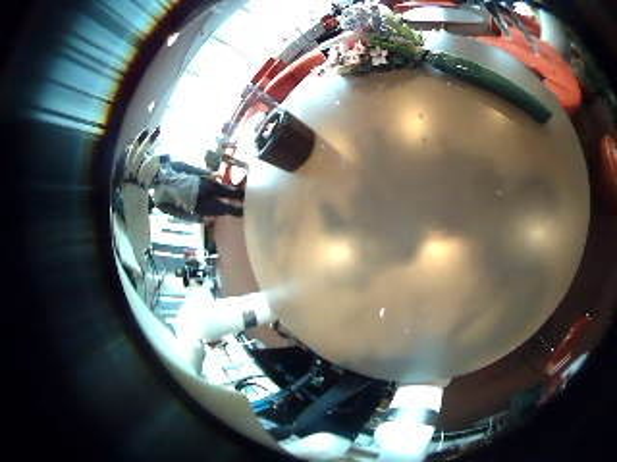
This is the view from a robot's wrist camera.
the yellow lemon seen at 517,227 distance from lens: not in the image
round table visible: yes
